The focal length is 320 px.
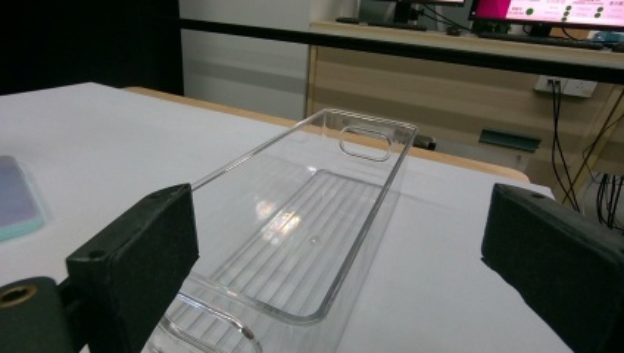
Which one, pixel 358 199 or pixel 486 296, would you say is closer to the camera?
pixel 486 296

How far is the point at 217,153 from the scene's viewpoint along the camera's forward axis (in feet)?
1.275

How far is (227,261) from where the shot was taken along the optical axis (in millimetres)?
226

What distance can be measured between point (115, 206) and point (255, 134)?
0.224 metres

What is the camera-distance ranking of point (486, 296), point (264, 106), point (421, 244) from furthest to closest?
1. point (264, 106)
2. point (421, 244)
3. point (486, 296)

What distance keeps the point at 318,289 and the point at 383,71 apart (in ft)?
4.397

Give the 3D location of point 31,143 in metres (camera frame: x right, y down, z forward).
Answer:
(-0.330, -0.039, 0.374)

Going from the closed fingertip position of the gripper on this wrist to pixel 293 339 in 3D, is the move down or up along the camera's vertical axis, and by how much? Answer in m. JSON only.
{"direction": "down", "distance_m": 0.051}

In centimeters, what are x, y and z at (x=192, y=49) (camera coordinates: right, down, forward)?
(-65.2, -69.4, 174.1)

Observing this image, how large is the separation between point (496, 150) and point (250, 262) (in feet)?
4.569

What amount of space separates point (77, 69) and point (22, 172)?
128.5 cm

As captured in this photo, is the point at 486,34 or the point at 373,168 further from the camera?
the point at 486,34

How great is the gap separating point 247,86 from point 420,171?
144.9 cm

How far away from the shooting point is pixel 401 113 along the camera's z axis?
1446mm

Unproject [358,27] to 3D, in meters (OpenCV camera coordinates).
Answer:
(0.202, -0.638, 1.365)

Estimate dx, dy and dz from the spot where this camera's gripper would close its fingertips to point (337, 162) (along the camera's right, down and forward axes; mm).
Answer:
(19, -21, 228)

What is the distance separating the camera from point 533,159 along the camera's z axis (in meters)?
1.290

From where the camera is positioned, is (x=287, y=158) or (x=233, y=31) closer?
(x=287, y=158)

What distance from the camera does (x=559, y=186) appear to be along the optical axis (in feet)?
4.275

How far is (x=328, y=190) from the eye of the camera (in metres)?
0.327

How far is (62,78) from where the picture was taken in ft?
4.176

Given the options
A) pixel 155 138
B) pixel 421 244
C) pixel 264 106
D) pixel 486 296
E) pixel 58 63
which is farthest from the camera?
pixel 264 106

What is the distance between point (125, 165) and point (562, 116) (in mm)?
1439

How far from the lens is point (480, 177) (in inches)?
15.36

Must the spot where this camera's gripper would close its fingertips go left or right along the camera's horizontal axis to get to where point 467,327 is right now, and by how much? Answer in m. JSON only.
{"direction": "right", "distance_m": 0.086}

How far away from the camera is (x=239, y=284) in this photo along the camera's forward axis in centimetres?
20.9

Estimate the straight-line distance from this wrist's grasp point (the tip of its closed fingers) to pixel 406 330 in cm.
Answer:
12.4
